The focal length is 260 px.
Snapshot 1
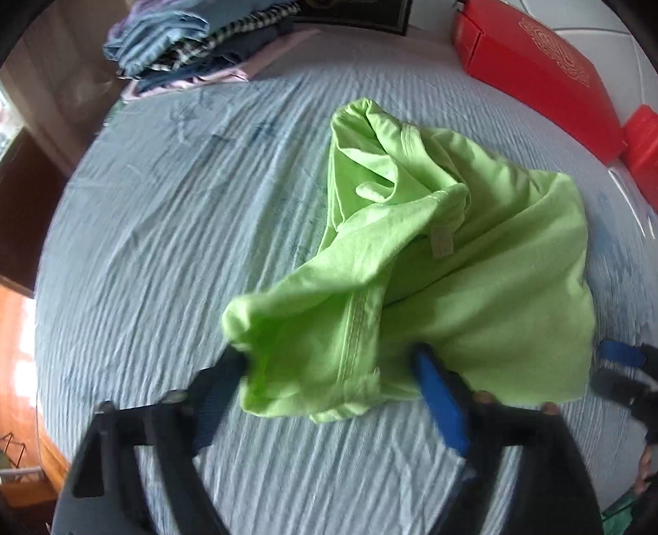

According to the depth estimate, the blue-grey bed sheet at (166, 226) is 18 centimeters from the camera.
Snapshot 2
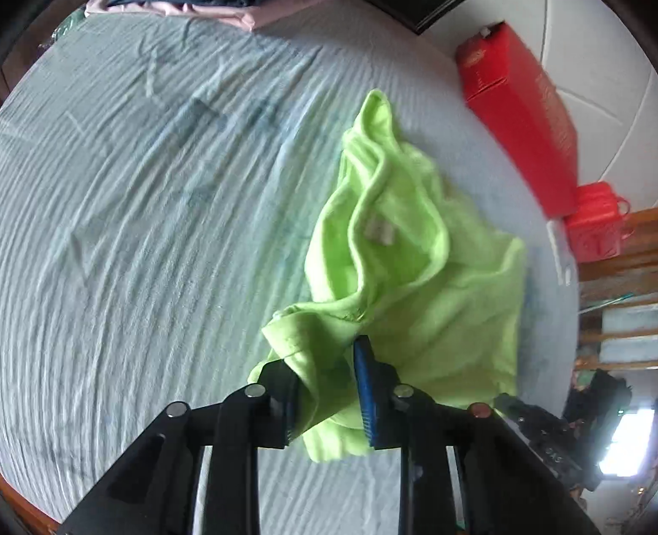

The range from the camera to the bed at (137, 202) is 12 centimeters.
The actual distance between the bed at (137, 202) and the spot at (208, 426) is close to 12 centimeters.
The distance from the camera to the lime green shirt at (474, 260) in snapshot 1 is 16 centimeters.
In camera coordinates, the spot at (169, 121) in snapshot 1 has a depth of 23 centimeters.
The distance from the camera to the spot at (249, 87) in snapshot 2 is 16 centimeters.
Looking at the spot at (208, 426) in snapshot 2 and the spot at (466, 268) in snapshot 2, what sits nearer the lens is the spot at (208, 426) in snapshot 2.
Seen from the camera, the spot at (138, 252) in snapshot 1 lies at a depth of 18 centimeters.
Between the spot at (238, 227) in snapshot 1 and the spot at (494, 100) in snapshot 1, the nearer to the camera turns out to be the spot at (238, 227) in snapshot 1.
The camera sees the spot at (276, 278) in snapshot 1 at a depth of 17 centimeters.
